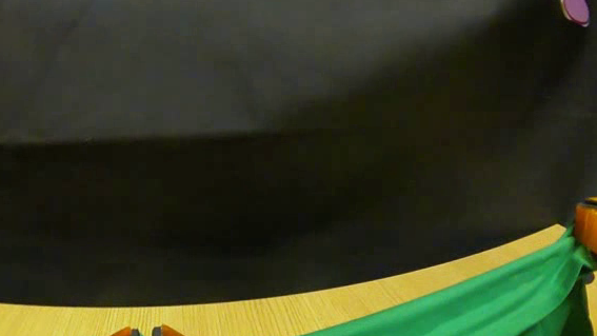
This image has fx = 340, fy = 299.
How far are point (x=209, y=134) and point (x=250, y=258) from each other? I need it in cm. Best guess: 16 cm.
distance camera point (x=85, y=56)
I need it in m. Its depth is about 0.24 m.
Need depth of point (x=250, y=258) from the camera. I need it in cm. Maybe 36 cm.
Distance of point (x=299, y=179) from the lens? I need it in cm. Close to 35 cm.
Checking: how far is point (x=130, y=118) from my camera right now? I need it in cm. It's roughly 27 cm from the lens.
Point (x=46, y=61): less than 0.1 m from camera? No
